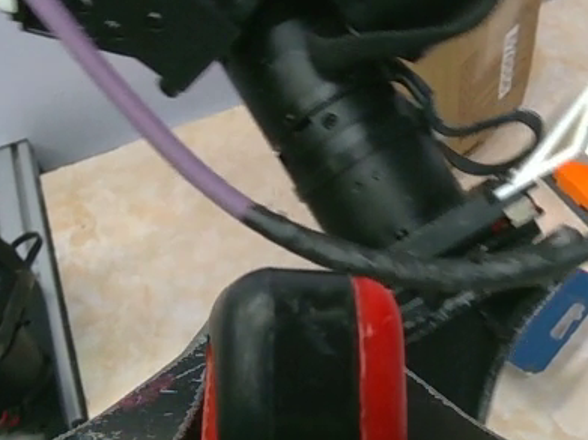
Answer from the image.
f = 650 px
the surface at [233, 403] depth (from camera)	7.1 centimetres.
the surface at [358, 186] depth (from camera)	23.4 centimetres.
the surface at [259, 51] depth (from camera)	23.5 centimetres.
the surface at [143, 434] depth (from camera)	7.8 centimetres.
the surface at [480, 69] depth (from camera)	54.3 centimetres.
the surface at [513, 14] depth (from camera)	54.0 centimetres.
